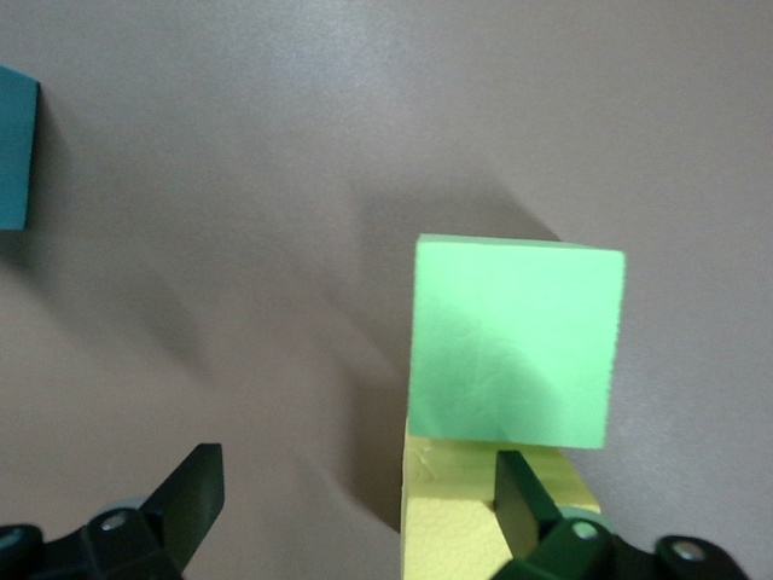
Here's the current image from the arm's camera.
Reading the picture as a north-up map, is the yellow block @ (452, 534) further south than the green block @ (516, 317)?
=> Yes
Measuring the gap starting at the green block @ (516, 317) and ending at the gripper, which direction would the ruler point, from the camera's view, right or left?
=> Left
